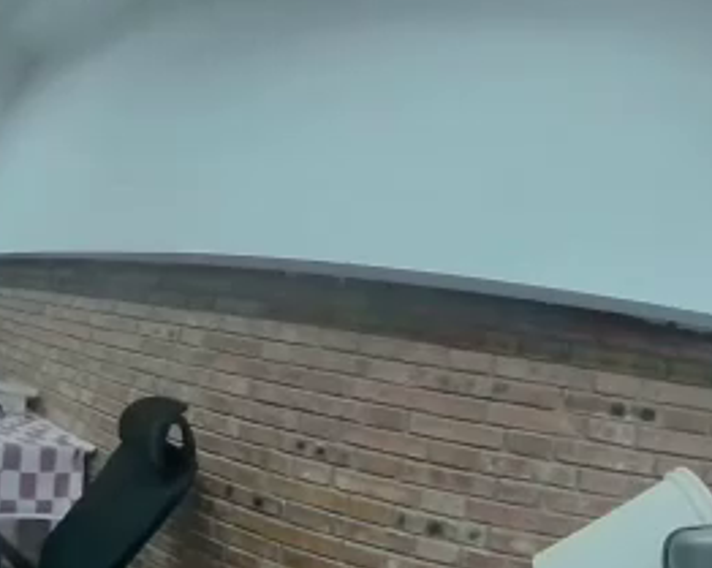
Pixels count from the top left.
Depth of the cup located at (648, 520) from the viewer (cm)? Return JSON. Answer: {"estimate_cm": 10.8}
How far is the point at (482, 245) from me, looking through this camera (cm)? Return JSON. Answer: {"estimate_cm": 90.6}
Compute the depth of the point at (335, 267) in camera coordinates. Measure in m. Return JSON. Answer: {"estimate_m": 1.095}
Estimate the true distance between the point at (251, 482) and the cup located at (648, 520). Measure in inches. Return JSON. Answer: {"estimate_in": 46.4}
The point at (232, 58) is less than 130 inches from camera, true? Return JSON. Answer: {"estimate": true}
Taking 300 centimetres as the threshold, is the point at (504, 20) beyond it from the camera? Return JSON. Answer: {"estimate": false}
